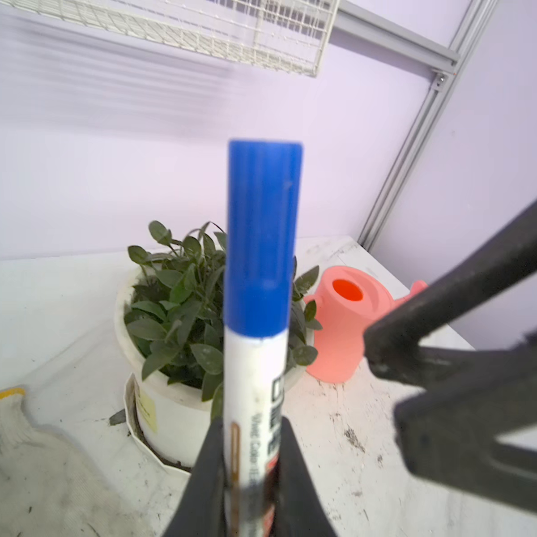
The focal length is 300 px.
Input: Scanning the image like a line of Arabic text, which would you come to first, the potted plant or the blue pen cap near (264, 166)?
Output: the blue pen cap
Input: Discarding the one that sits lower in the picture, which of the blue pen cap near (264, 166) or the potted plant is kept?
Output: the blue pen cap
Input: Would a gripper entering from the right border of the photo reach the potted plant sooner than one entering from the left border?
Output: no
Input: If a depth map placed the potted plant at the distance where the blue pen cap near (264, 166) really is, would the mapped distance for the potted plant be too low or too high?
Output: too low
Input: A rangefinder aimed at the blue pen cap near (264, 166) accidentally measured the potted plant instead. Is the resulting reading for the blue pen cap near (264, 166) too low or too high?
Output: too high
